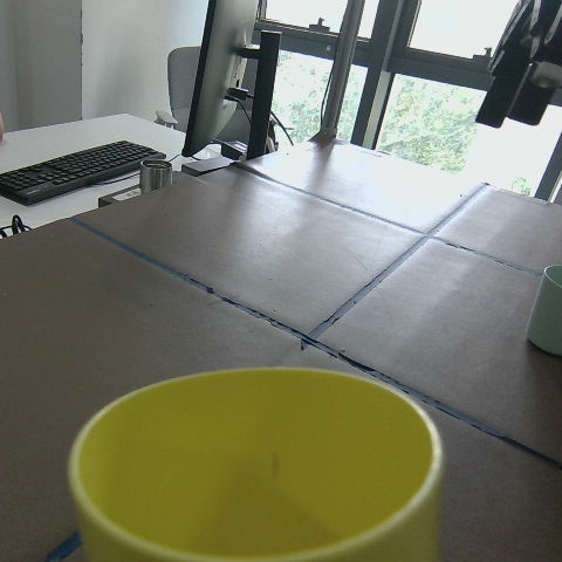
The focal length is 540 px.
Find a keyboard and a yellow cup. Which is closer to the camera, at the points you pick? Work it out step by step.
Keyboard: pixel (45, 180), depth ~ 107.9 cm
Yellow cup: pixel (258, 465), depth ~ 13.1 cm
Compare the depths: 13.1 < 107.9
Closer: yellow cup
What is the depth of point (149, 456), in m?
0.124
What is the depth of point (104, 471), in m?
0.113
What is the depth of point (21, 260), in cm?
66.2
